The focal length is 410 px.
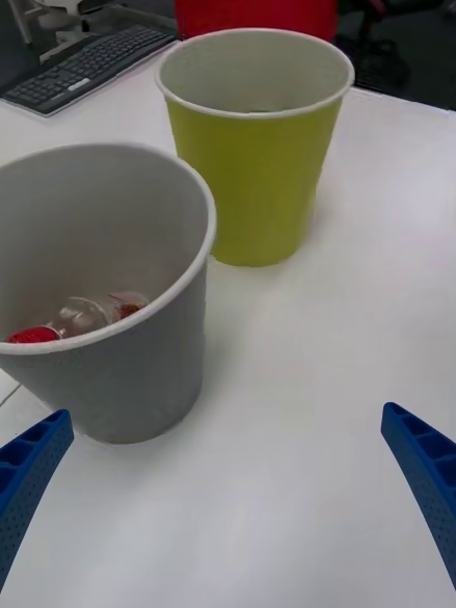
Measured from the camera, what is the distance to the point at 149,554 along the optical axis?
1.173 feet

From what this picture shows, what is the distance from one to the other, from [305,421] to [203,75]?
1.384 ft

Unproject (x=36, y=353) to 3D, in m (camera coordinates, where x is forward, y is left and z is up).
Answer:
(0.234, 0.110, -0.029)

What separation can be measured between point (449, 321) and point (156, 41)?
0.89 m

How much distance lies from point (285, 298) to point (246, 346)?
0.09 m

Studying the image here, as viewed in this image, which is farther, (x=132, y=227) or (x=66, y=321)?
(x=66, y=321)

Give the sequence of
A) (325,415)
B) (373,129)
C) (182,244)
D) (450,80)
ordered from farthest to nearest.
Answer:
(450,80), (373,129), (325,415), (182,244)

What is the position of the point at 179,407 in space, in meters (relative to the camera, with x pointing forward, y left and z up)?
(0.399, 0.048, -0.101)

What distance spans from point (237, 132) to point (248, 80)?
0.18 m

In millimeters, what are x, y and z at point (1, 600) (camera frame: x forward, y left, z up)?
(341, 190, -248)

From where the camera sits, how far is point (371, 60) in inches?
100.21

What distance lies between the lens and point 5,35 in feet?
9.56

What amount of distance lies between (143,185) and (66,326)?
18.1cm

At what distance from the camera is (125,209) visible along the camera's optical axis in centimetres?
37.7

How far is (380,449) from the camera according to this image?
0.41 meters

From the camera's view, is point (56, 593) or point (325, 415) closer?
point (56, 593)

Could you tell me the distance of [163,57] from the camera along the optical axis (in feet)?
1.43

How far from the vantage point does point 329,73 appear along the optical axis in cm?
44.1

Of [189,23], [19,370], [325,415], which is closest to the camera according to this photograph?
[19,370]

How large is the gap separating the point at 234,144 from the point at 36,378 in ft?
0.89

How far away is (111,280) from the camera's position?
43.8 cm

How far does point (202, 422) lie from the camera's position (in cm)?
43.0

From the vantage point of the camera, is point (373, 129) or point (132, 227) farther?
point (373, 129)
